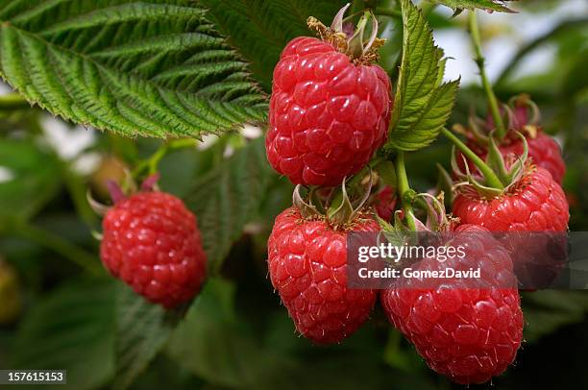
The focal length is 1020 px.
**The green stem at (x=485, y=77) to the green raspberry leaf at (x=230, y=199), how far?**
5.8 cm

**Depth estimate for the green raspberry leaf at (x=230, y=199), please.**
20.5 cm

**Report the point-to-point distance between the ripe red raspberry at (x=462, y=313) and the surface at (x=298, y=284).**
2.5 cm

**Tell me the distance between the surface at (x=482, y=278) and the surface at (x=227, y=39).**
5.6 cm

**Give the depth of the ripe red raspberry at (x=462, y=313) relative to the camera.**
15.0 cm

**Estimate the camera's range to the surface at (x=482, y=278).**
15.0 cm

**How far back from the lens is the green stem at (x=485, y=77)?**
17.8 cm

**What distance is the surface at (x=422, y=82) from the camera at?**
15.5 cm

